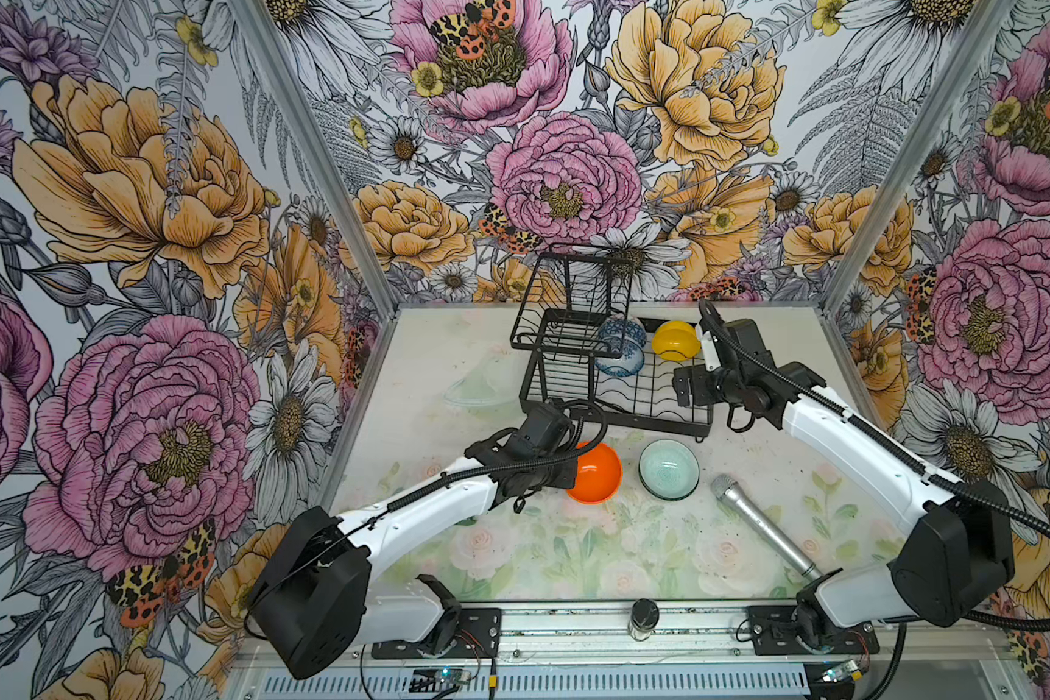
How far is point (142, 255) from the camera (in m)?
0.59
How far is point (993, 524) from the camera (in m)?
0.43
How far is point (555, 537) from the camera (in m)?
0.86
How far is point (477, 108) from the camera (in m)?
0.89
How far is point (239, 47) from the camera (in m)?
0.74
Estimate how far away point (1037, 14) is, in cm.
69.5
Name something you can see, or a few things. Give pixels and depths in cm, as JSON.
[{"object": "small black knob", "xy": [644, 612], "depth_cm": 68.6}, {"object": "silver microphone", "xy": [725, 485], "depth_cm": 87.9}]
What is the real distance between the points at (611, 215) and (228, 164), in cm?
70.7
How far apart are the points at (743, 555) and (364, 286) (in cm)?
104.7
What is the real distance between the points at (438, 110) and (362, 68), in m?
0.14
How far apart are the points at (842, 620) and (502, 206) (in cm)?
97.6
